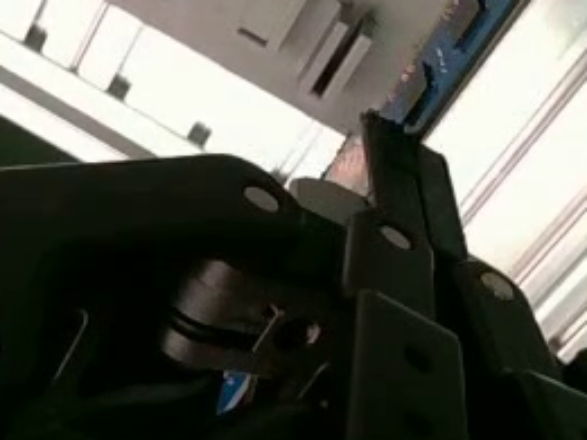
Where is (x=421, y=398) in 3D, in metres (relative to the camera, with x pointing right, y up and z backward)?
(0.013, -0.018, -0.088)

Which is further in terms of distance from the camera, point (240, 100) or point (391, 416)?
point (240, 100)

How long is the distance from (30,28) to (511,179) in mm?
216

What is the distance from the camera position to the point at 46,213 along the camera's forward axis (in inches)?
3.66

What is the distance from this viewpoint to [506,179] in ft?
1.283

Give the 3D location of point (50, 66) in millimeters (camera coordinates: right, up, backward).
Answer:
(-104, 66, -390)

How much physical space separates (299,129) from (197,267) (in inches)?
11.36

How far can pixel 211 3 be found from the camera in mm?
361

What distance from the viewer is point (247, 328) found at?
11.0 centimetres

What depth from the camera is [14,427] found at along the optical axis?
0.240ft

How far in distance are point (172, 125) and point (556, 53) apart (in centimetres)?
16.6

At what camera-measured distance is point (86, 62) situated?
38.7 centimetres

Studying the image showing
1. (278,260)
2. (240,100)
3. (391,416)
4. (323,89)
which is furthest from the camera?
(240,100)

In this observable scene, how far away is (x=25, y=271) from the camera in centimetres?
8.4

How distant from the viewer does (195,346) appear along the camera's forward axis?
109 millimetres

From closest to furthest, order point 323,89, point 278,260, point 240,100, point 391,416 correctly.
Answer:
point 391,416
point 278,260
point 323,89
point 240,100

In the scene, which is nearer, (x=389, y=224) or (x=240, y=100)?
(x=389, y=224)

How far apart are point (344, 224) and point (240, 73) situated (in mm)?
258

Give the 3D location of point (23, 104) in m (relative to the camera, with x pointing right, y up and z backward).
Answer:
(-0.118, 0.050, -0.398)

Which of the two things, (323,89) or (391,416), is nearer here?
(391,416)

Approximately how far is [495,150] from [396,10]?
76 millimetres

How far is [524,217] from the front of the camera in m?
0.399

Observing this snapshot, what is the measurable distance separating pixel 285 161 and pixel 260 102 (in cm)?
3.0
